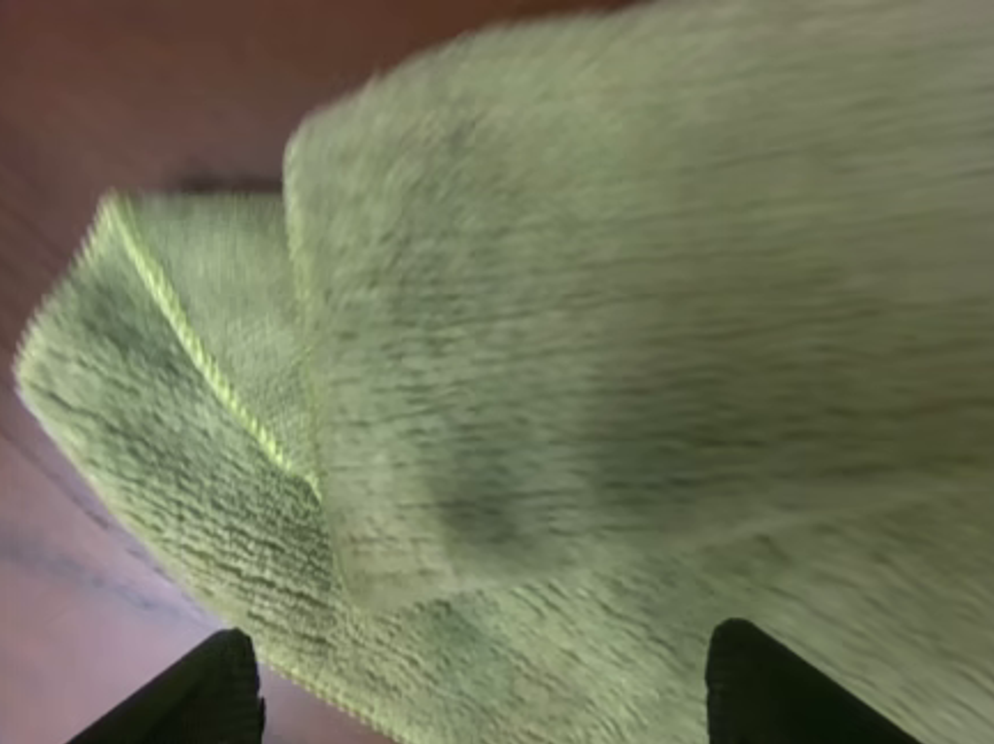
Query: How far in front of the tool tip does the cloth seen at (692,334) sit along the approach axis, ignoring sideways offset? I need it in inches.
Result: Estimated 2.4 in.
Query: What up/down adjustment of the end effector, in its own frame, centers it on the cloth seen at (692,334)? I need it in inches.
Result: It's 1.0 in up in the gripper's frame.
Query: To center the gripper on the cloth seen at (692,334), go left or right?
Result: Right for the cloth seen at (692,334).
